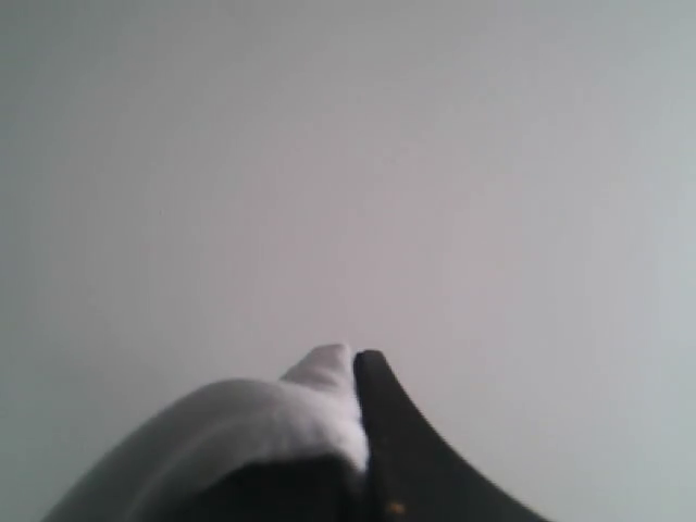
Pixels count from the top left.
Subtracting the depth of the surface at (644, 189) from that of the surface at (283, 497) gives -0.339 m.
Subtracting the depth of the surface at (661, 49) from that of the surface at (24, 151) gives -0.055 m.
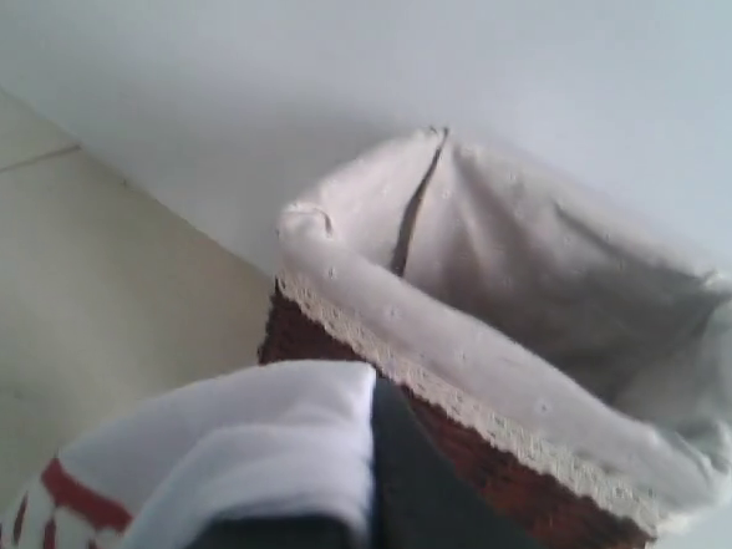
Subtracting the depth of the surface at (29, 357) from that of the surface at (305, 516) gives -0.615 m.
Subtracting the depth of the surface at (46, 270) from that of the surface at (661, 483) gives -0.467 m.
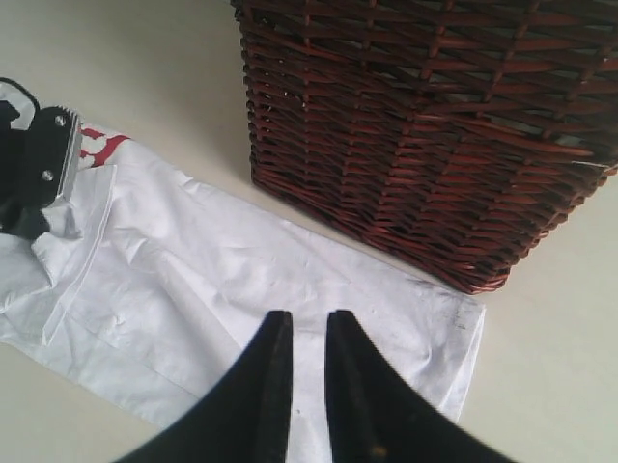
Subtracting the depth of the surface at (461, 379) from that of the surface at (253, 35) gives -0.057 m.
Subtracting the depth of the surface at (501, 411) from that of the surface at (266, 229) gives 0.093 m.
